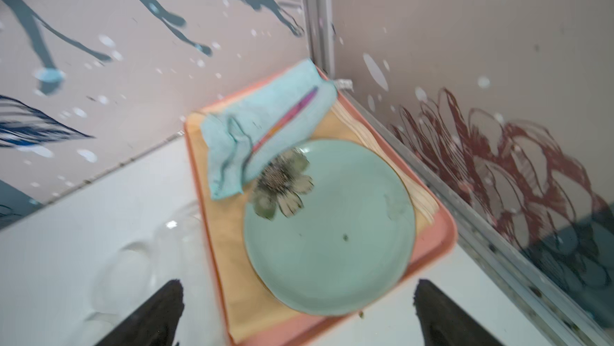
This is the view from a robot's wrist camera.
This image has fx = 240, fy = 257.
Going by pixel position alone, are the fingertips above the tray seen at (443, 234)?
No.
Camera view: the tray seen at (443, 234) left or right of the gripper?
Right, no doubt.
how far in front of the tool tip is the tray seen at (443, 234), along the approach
I'd say 14.0 cm.
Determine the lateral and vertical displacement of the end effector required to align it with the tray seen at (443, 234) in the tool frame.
It's 16.3 cm right and 10.3 cm down in the gripper's frame.
